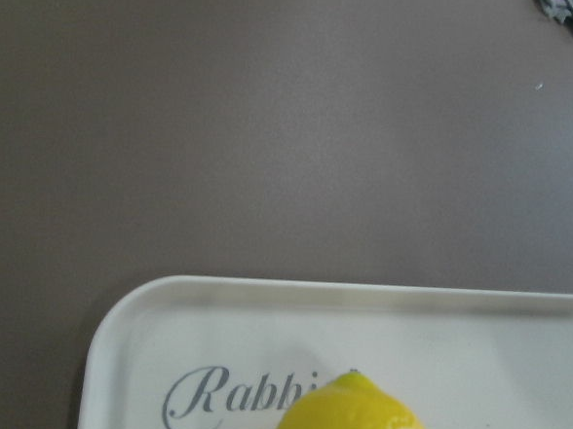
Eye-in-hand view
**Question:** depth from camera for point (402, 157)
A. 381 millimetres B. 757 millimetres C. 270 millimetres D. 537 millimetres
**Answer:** C

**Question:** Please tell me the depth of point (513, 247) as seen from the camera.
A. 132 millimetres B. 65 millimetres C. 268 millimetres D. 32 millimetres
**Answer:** C

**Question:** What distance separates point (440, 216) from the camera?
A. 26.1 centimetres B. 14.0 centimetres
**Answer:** A

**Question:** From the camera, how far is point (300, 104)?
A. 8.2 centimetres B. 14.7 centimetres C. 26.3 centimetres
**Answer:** C

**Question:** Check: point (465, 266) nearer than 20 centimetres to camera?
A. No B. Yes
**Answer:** A

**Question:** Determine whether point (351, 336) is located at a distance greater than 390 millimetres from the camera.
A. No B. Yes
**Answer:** A

